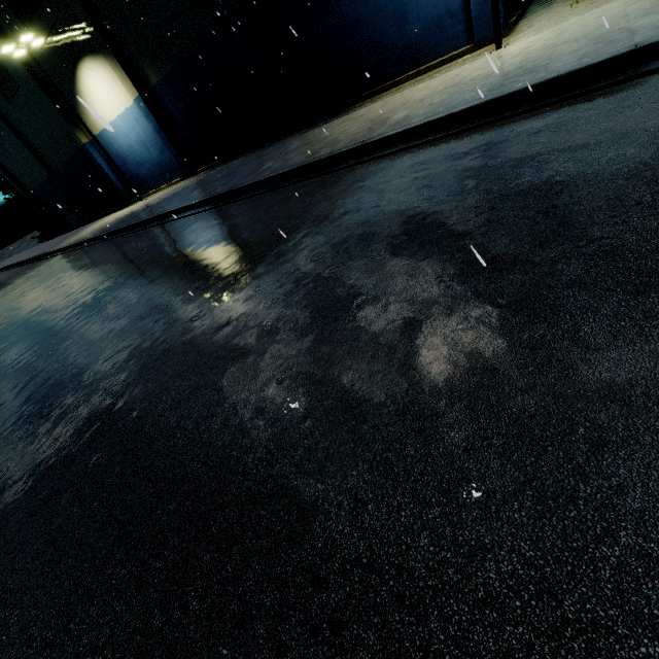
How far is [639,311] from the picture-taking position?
1968 millimetres

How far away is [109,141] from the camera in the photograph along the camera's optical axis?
1017 inches

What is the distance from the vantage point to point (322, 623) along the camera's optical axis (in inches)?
58.3

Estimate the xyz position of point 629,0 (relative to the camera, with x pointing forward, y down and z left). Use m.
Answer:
(7.03, -7.02, -6.40)

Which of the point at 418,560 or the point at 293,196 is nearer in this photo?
the point at 418,560

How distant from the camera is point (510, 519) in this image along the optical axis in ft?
4.86

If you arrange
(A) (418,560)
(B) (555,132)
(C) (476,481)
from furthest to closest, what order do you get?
(B) (555,132)
(C) (476,481)
(A) (418,560)

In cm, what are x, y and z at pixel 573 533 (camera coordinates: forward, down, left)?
(136, 84, -101)

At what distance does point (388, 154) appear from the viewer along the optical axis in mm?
6742

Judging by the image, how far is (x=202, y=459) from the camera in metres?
2.54

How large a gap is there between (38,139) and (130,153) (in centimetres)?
1257

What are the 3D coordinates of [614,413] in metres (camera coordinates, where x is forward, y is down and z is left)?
(1.62, 0.41, -1.40)

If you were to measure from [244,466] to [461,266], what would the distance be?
248 centimetres

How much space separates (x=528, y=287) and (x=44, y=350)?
8239 mm

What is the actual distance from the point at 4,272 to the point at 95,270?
108ft

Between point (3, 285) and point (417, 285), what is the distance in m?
29.2

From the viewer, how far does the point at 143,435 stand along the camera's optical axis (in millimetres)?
3094

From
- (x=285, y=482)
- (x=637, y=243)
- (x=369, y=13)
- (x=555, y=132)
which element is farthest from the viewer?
(x=369, y=13)

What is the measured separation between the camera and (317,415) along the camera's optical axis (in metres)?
2.40

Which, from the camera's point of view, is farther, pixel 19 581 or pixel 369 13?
pixel 369 13

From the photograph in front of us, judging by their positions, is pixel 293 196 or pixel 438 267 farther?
pixel 293 196

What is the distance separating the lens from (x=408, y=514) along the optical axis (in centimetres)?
167

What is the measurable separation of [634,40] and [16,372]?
11.7 meters
